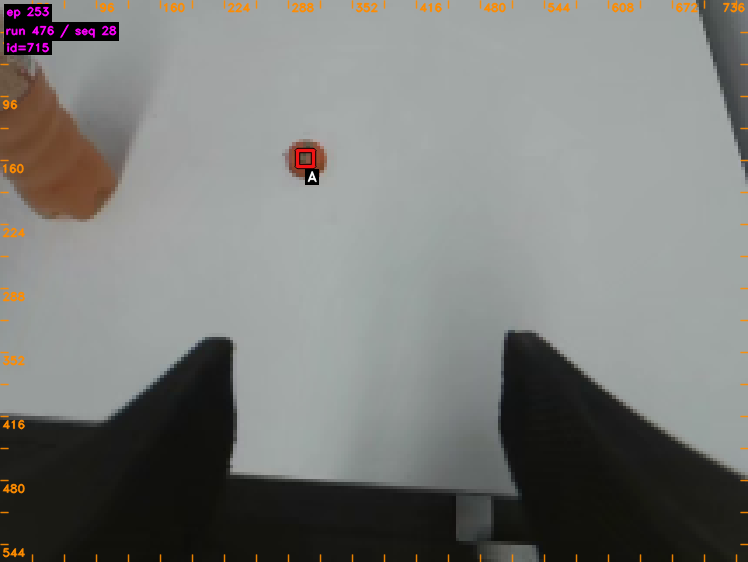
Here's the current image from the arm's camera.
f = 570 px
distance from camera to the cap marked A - 17.2 inches.
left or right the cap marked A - Left.
